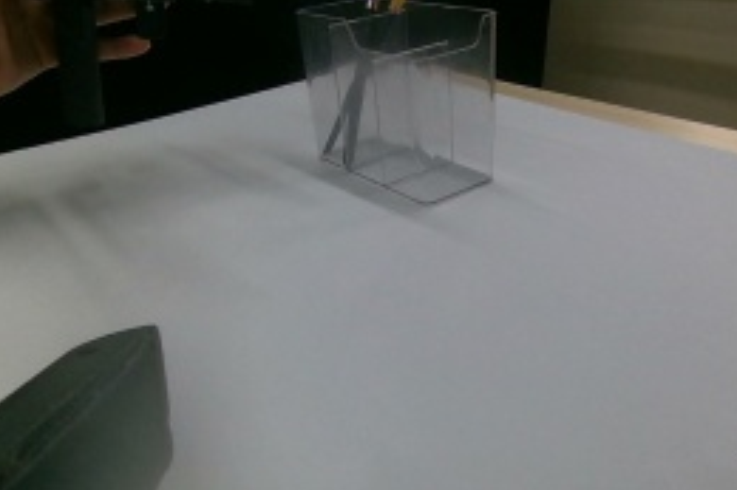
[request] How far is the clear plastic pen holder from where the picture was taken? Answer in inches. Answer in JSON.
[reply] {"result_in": 13.3}
